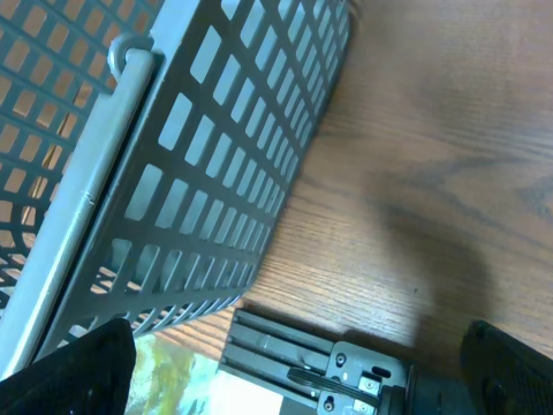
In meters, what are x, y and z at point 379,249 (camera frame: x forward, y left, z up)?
(0.359, -0.100, -0.041)

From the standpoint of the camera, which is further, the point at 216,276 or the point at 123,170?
the point at 216,276

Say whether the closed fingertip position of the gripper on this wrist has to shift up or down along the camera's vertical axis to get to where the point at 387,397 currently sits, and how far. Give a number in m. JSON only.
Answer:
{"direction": "down", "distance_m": 0.121}

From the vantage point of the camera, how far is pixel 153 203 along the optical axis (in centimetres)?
16.1

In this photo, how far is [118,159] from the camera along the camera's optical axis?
0.424 ft

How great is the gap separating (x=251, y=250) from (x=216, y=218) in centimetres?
10.5

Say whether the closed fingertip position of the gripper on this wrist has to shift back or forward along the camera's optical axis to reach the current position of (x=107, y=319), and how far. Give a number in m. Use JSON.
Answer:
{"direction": "forward", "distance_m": 0.058}

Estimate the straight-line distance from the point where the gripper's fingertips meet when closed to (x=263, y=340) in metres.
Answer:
0.279

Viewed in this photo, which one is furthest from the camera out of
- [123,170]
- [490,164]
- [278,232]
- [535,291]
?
[278,232]

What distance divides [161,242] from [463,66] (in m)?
0.352

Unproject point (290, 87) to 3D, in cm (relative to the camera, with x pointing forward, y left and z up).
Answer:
(27.8, -1.1, 8.9)

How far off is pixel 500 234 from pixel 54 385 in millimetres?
352

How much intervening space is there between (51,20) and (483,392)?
1.294 feet

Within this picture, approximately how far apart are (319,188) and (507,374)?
1.069 ft

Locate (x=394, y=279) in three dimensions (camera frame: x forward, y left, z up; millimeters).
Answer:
(348, -112, -68)

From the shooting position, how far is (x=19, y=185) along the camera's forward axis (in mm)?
368

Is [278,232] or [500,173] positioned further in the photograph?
[278,232]

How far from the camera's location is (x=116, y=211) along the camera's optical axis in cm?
13.5

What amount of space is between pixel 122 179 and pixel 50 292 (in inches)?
1.65

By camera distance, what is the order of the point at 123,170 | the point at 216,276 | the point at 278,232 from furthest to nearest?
the point at 278,232
the point at 216,276
the point at 123,170

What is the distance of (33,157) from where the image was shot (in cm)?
37.3

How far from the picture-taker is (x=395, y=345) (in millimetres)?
335

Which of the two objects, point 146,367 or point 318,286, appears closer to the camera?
point 318,286

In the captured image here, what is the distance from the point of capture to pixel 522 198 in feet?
1.071

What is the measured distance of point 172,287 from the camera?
0.206 meters

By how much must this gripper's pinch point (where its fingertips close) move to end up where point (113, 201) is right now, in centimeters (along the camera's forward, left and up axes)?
(3.5, 5.9, 3.6)

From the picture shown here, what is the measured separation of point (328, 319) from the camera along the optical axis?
360 mm
